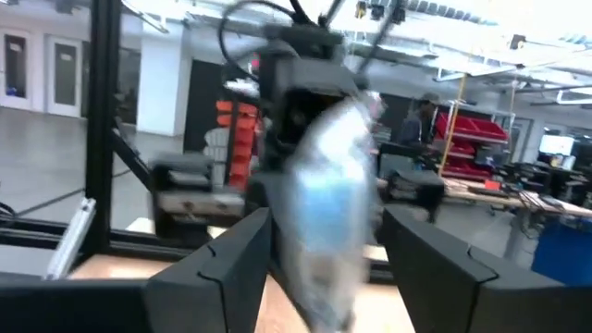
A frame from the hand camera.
Between pixel (346,79) and pixel (572,24), which is further from where the shot was taken?
Answer:
Pixel (572,24).
Between pixel (362,309) and pixel (176,16), which is further from where the shot was taken?
Answer:
Pixel (176,16).
Given 5 m, is pixel (226,96) nearer the camera than that? Write 1 for yes and 0 for no.
Answer:
1
I'd like the distance from the camera to pixel (212,140). Roughly is fine.
Answer:
2.6 m.
Checking: how far is pixel (473,189) from my camera right now? Roughly is fine.
Answer:
2.4 m.
Between pixel (212,140) and pixel (362,309), what's the distance? Roughly is fine.
Answer:
2.3 m.
how far between pixel (473,189) and pixel (346,79)
Roughly is fine.
Answer:
2.6 m.
need distance pixel (226,96) to pixel (176,16)
Roughly is fine.
Answer:
2.9 m.
